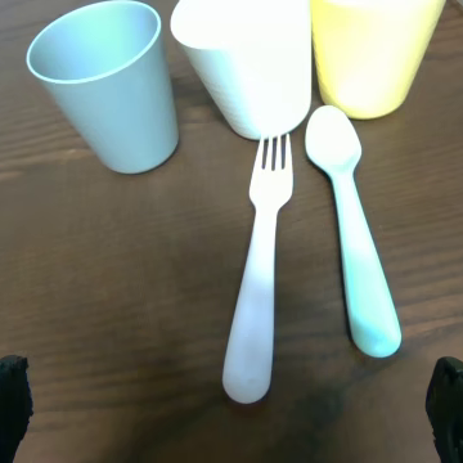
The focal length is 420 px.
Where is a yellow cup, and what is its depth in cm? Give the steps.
Position in the image: (369, 32)
Edge pixels: (315, 59), (421, 59)
Size in pixels = 421 - 315 = 106 px
Physical size ≈ 6.0 cm
Distance = focal length × physical size / size in pixels = 420 × 6.0 / 106 = 23.8 cm
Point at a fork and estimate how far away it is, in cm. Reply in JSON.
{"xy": [250, 351], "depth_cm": 19.2}
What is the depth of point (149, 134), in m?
0.257
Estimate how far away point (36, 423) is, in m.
0.197
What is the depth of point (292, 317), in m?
0.208
